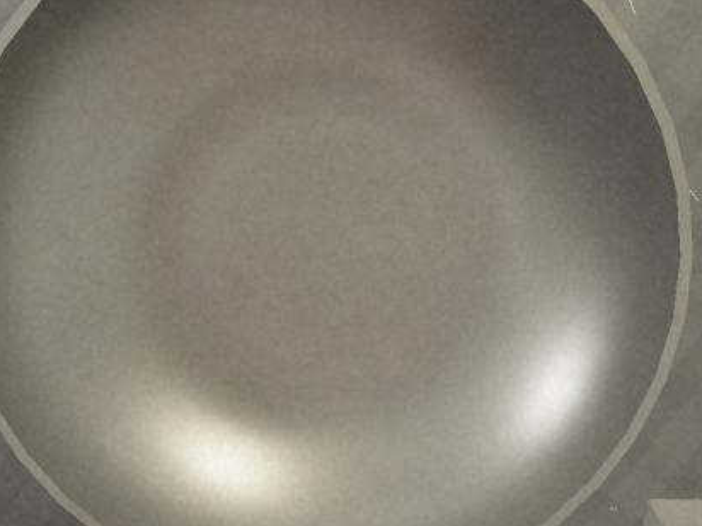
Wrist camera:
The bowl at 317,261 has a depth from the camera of 9.4 inches.
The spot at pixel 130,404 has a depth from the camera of 9.3 inches.
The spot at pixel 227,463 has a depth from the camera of 9.5 inches.
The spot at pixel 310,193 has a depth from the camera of 9.3 inches.
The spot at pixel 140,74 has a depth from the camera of 8.7 inches.
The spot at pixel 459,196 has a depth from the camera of 9.2 inches.
